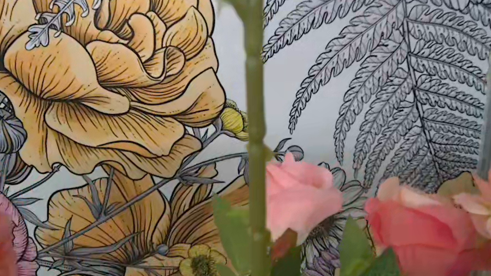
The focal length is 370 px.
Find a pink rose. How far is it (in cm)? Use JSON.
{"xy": [420, 226], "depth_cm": 20.5}
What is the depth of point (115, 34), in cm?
37.2
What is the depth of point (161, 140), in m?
0.411
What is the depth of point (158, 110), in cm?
40.0
